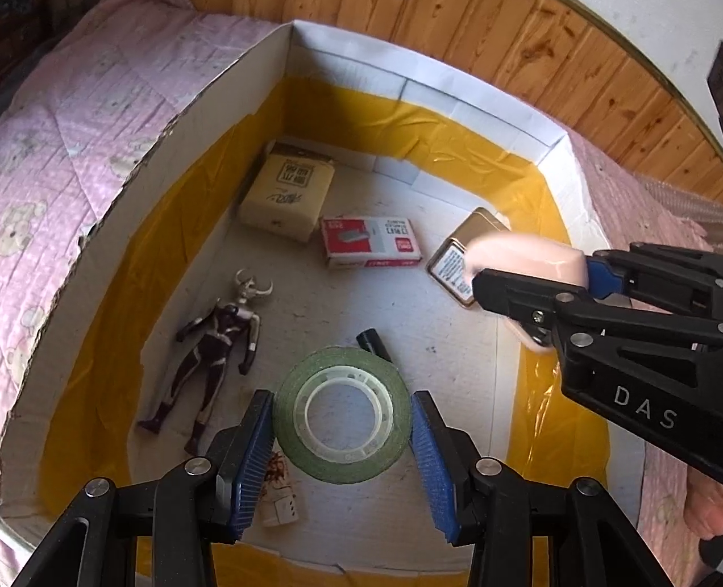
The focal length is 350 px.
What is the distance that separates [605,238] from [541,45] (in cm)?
46.2

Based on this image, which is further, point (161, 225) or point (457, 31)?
point (457, 31)

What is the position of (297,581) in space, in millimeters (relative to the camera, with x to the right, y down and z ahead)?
(-27, 130, 117)

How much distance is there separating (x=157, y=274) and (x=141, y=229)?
0.035 metres

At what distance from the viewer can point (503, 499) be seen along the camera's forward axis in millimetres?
62

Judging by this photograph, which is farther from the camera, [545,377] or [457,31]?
[457,31]

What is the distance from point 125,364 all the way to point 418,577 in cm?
19.5

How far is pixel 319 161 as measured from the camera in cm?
25.3

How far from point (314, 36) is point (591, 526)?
0.924 ft

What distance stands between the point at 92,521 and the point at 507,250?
0.170 meters

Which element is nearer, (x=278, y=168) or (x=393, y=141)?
(x=278, y=168)

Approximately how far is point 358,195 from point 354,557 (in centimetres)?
26.2

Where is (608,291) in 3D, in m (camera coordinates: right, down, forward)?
(0.110, -0.002, 0.128)

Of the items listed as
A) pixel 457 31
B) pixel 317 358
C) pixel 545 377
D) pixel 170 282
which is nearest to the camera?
pixel 317 358

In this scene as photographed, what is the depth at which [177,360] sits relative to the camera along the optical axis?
0.178 metres

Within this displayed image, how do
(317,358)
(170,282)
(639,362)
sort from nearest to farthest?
(639,362) → (317,358) → (170,282)

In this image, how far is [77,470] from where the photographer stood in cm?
9.0

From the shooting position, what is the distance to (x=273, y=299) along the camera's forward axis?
0.723 feet

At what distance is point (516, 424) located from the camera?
202 millimetres

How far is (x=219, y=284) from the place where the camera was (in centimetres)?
21.3

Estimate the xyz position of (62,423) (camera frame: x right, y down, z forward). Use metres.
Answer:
(-0.103, 0.044, 0.082)

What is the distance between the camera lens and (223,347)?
18.4 centimetres

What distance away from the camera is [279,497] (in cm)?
15.9
